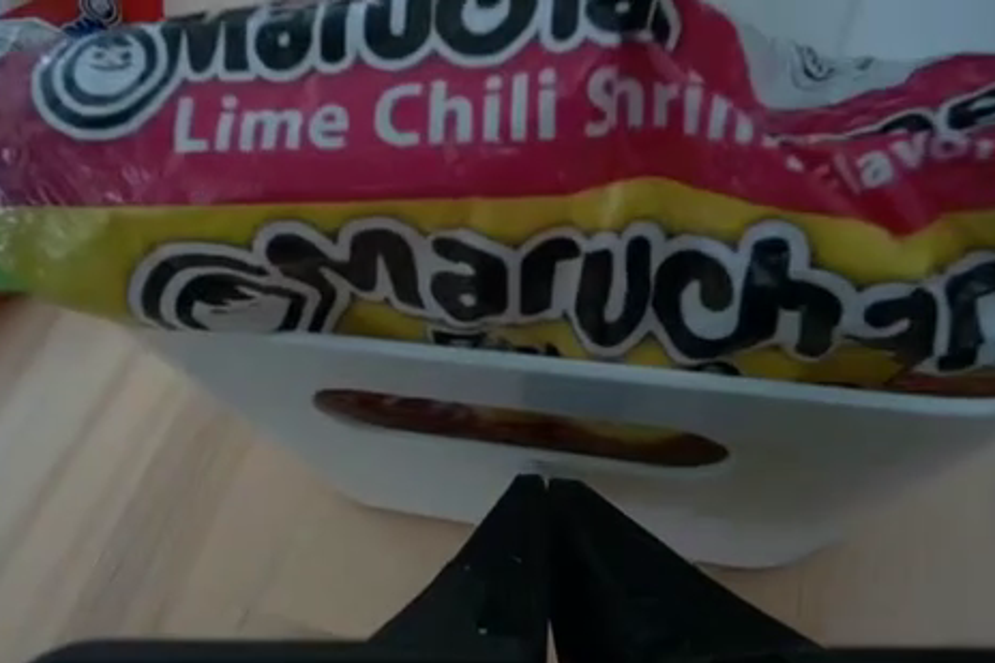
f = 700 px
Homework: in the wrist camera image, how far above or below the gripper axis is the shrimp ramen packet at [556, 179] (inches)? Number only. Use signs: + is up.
+2.0
